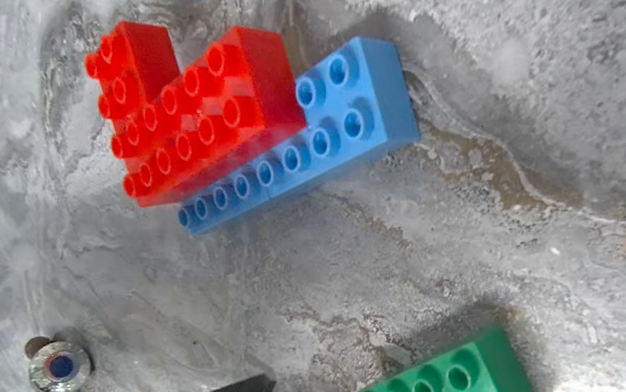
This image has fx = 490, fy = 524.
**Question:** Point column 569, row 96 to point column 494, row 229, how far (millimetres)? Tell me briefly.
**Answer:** That's roughly 44 mm.

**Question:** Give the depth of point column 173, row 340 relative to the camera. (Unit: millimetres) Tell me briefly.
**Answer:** About 317 mm from the camera.

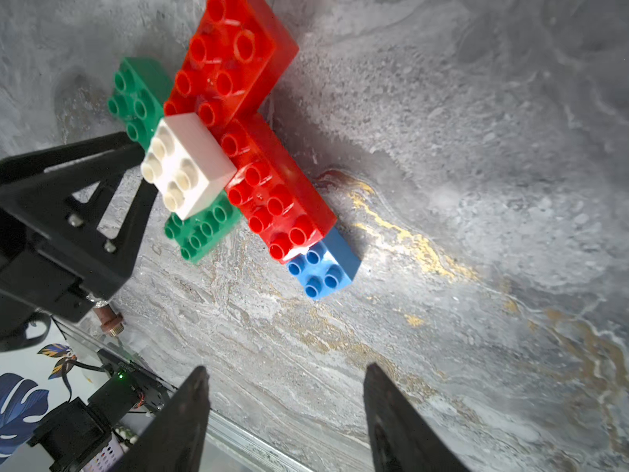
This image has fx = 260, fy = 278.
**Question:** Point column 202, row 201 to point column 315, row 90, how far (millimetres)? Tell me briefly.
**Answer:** That's roughly 77 mm.

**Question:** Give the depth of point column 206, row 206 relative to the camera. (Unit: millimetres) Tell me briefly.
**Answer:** About 132 mm from the camera.

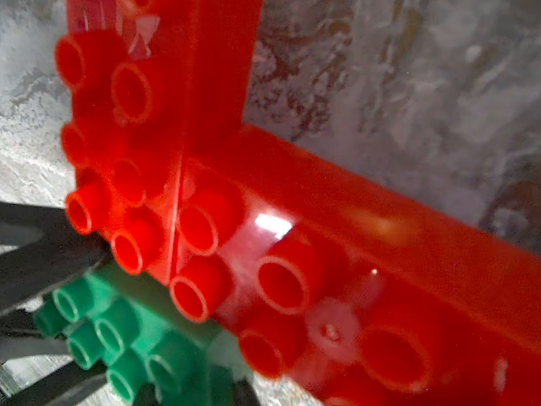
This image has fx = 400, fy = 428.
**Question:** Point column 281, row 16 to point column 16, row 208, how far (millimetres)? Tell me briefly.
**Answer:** That's roughly 91 mm.

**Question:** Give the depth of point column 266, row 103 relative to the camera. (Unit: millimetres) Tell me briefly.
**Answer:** About 100 mm from the camera.

